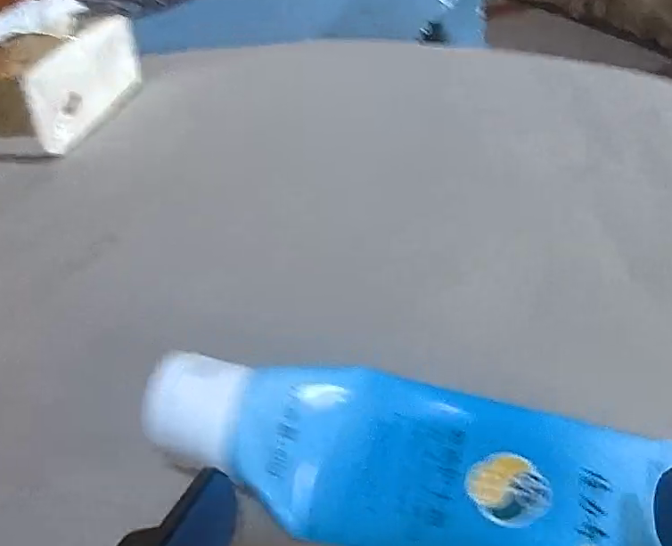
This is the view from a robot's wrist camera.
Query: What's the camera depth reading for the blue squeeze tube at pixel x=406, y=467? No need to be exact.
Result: 115 millimeters
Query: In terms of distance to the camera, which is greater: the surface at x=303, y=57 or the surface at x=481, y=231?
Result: the surface at x=303, y=57
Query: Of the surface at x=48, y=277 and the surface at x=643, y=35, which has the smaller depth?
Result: the surface at x=48, y=277
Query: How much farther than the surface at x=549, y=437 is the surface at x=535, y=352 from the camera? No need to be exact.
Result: 31 millimeters
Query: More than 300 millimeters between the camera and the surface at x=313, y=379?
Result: no
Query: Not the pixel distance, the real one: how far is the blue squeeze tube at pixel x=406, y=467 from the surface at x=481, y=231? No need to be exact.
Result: 100 millimeters
